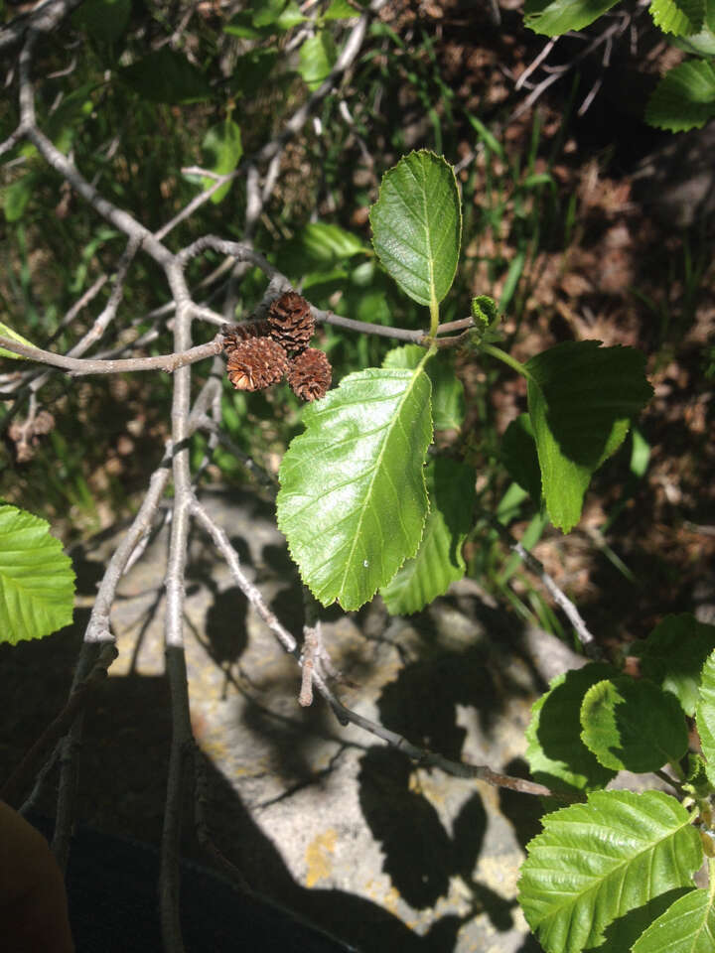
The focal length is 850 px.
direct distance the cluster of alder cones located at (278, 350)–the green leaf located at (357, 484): 3.5 cm
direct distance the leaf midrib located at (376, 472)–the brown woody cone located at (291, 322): 3.9 cm
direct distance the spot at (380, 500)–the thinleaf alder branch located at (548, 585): 9.9 cm
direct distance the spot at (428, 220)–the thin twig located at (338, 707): 12.2 cm
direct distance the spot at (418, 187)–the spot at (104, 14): 17.7 cm
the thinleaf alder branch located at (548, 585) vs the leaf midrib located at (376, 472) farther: The thinleaf alder branch
